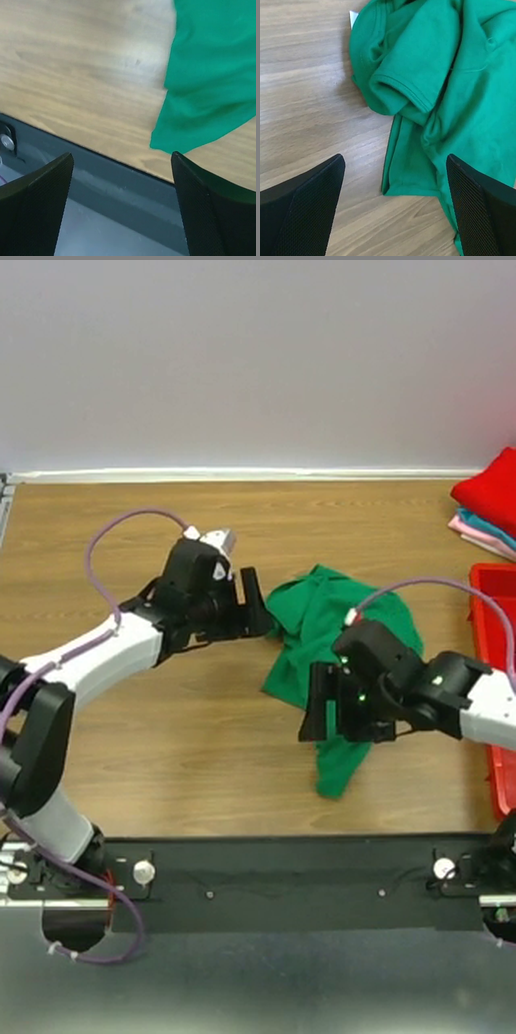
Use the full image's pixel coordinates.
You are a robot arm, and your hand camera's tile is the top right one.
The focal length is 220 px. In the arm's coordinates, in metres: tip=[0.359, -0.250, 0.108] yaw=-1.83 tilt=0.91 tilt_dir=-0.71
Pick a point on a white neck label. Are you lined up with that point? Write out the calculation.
White neck label: pixel (352, 17)
Where the gripper would land if lowered straight down: (354, 143)
Gap right in the image ≈ -0.001 m
Gap up in the image ≈ 0.122 m
Image right, in the arm's axes = (cos(yaw), sin(yaw)) = (cos(-1.83), sin(-1.83)) = (-0.256, -0.967)
Image up, in the arm's axes = (-sin(yaw), cos(yaw)) = (0.967, -0.256)
Move = gap right × image right + gap up × image up = -0.001 × (-0.256, -0.967) + 0.122 × (0.967, -0.256) = (0.118, -0.030) m
Target = tip + move = (0.359, -0.250) + (0.118, -0.030) = (0.477, -0.280) m
Length of the move = √(0.118² + (-0.030)²) = 0.122 m
Lined up (within 0.02 m)? 0.122 ≥ 0.02, so no
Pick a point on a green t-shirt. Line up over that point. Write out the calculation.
Green t-shirt: pixel (463, 89)
Where the gripper would land if lowered straight down: (354, 143)
Gap right in the image ≈ 0.090 m
Gap up in the image ≈ 0.053 m
Image right, in the arm's axes = (cos(yaw), sin(yaw)) = (cos(-1.83), sin(-1.83)) = (-0.256, -0.967)
Image up, in the arm's axes = (-sin(yaw), cos(yaw)) = (0.967, -0.256)
Move = gap right × image right + gap up × image up = 0.090 × (-0.256, -0.967) + 0.053 × (0.967, -0.256) = (0.028, -0.101) m
Target = tip + move = (0.359, -0.250) + (0.028, -0.101) = (0.387, -0.351) m
Length of the move = √(0.028² + (-0.101)²) = 0.105 m
Lined up already (within 0.02 m)? 0.105 ≥ 0.02, so no
